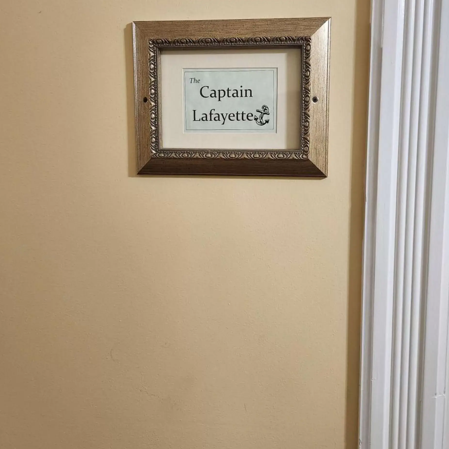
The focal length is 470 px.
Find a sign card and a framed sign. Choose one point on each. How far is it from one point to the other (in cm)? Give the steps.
Sign card: pixel (230, 100), depth: about 58.3 cm
Framed sign: pixel (232, 97), depth: about 58.2 cm
Difference across the image: about 0.4 cm
Depth difference = 58.3 - 58.2 = 0.1 cm
Straight-line distance = sqrt(difference across the image^2 + depth difference^2) = sqrt(0.4^2 + 0.1^2) = 0.4 cm
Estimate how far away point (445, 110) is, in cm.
54.0
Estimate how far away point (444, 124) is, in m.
0.542
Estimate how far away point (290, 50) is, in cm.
56.9
